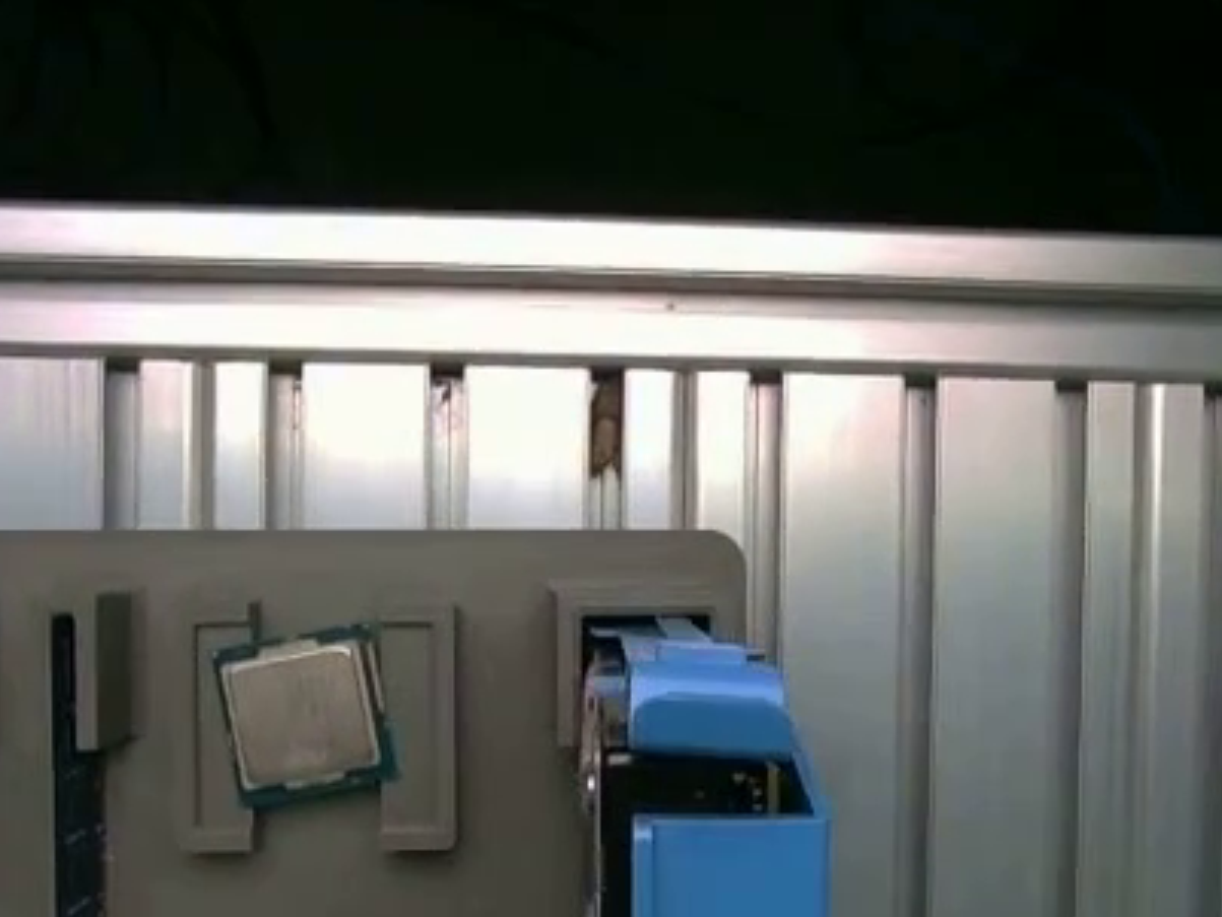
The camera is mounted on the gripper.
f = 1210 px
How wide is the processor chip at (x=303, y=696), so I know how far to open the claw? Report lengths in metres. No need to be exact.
0.04 m
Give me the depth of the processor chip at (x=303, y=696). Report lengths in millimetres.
277 mm
